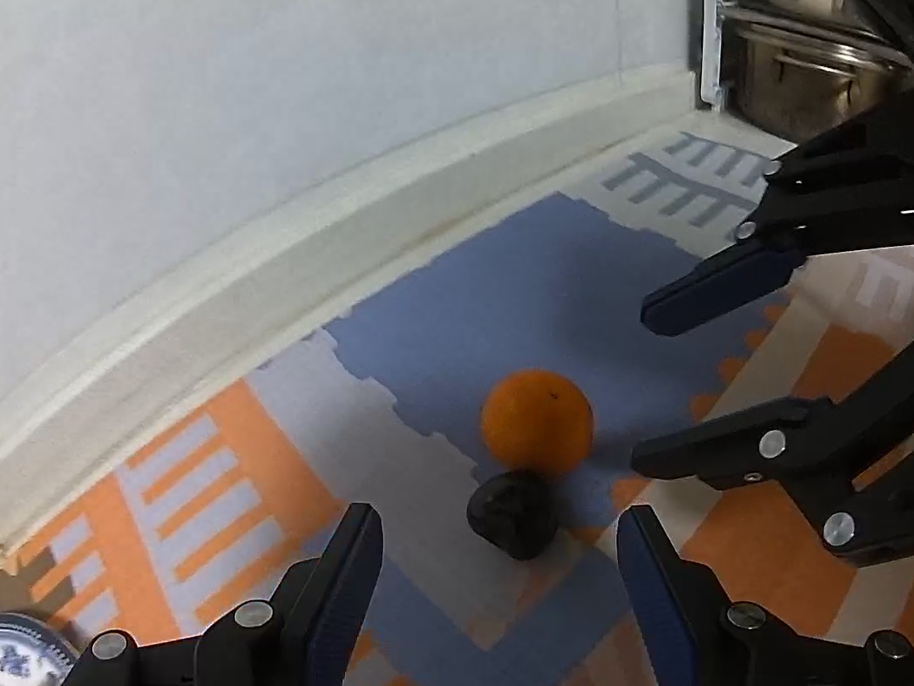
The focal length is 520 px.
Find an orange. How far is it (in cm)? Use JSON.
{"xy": [536, 421], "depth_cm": 17.6}
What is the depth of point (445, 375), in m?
0.238
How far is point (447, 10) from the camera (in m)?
0.262
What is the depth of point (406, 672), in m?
0.147
